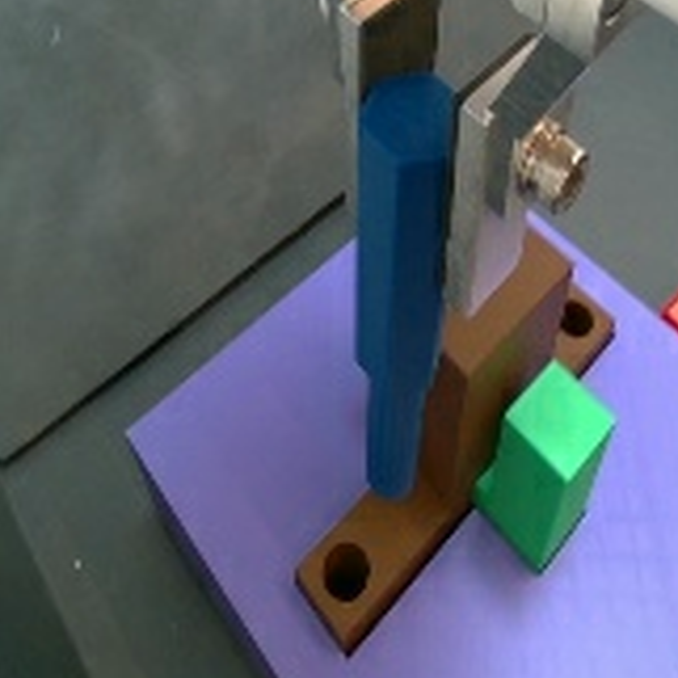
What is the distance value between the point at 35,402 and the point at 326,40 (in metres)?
0.252

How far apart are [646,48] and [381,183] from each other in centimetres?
51.9

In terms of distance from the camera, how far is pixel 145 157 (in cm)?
40.1

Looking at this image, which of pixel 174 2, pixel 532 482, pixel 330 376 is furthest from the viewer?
pixel 174 2

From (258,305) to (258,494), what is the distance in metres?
0.149

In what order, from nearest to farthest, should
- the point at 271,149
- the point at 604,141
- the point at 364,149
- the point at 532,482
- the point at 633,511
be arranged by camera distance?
the point at 364,149 → the point at 532,482 → the point at 633,511 → the point at 271,149 → the point at 604,141

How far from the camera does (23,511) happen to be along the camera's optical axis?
1.178 feet

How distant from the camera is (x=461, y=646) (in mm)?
254

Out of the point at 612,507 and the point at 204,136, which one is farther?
the point at 204,136

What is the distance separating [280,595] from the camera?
0.270m

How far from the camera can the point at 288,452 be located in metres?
0.303

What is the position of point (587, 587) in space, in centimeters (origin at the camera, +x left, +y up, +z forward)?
(-10.2, -7.7, 26.2)

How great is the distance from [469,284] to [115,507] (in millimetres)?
279

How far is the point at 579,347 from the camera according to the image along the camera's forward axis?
312 mm

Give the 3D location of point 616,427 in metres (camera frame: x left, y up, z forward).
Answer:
(-0.130, -0.031, 0.299)

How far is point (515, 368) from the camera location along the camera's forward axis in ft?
0.811

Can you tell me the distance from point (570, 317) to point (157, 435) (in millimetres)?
208

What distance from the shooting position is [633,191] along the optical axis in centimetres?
46.0

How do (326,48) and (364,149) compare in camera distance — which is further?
(326,48)

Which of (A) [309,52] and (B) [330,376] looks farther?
(A) [309,52]

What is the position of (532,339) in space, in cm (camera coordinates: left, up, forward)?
(-7.4, 0.0, 24.7)

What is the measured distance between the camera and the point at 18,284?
371mm

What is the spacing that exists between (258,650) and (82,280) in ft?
0.674
